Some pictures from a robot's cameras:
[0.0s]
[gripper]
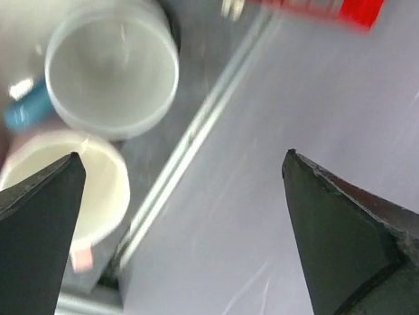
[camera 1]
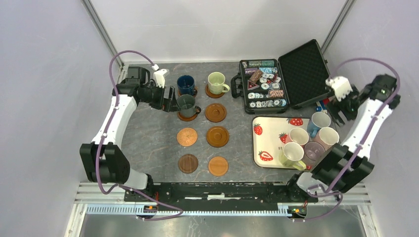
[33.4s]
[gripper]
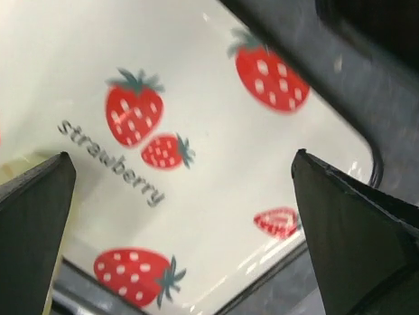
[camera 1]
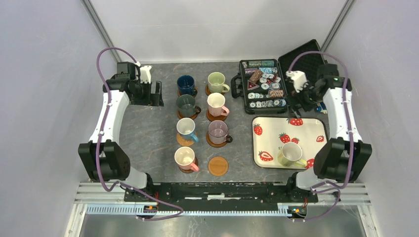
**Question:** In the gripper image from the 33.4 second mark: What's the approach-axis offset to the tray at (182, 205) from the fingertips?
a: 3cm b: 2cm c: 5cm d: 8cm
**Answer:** d

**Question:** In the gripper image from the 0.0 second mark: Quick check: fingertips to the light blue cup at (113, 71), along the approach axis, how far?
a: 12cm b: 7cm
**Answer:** a

